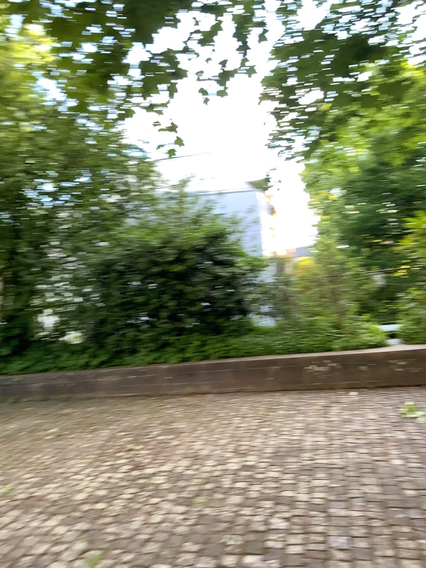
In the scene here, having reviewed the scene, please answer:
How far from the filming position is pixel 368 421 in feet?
13.4

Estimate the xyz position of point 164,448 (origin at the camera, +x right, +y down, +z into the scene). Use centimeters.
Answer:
(-39, 138, 383)

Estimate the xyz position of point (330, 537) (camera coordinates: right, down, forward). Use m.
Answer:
(0.59, 1.29, 2.36)

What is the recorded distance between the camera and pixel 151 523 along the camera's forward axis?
2619 millimetres

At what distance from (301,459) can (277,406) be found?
160cm

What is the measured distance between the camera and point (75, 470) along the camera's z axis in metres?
3.46

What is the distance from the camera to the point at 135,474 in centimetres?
330

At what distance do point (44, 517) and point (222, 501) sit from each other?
1047mm

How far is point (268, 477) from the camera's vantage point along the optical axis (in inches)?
122

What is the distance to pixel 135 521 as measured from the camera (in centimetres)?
266

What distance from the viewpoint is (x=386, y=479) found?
2920 mm

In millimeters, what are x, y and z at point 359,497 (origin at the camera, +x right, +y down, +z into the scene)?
(851, 1266, 2736)

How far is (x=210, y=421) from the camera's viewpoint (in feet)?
14.9

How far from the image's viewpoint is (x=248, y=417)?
4.59 metres
